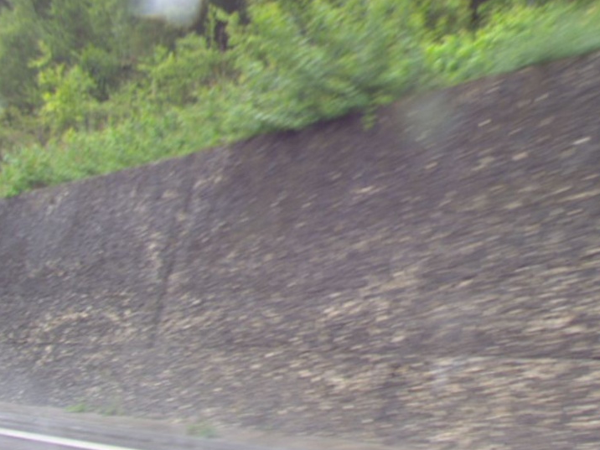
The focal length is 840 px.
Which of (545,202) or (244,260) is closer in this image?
(545,202)

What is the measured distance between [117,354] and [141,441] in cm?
259

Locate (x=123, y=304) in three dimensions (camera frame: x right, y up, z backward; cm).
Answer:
(-278, -125, -1354)

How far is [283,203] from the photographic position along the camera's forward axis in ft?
37.5

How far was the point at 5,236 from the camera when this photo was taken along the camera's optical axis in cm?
1786

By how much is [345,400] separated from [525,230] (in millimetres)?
2750

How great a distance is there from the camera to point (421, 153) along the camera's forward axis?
9.87m

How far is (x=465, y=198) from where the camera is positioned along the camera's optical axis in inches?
361

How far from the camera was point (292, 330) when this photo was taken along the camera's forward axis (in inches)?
408

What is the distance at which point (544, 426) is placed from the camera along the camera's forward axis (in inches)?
296

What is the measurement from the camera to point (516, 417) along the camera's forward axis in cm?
770

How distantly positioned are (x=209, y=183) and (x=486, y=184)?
5281 mm

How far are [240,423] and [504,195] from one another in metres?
4.36

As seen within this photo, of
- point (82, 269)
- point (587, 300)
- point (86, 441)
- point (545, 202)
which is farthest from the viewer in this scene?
point (82, 269)

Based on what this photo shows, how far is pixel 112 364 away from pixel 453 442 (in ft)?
22.1

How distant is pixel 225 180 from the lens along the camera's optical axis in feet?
41.5

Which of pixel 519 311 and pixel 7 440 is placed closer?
pixel 519 311

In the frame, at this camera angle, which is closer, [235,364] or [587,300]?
[587,300]

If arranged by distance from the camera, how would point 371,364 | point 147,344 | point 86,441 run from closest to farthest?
point 371,364
point 86,441
point 147,344

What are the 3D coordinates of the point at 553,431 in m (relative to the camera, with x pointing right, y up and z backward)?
(2.34, -1.84, -7.40)

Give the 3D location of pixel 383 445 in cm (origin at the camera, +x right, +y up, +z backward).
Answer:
(89, -230, -875)

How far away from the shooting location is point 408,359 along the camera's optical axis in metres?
8.90

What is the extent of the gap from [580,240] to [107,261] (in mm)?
8738
